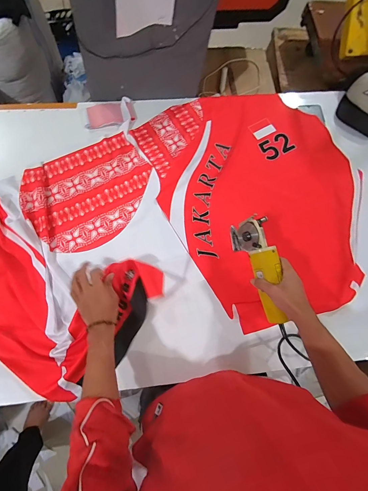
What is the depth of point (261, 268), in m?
0.572
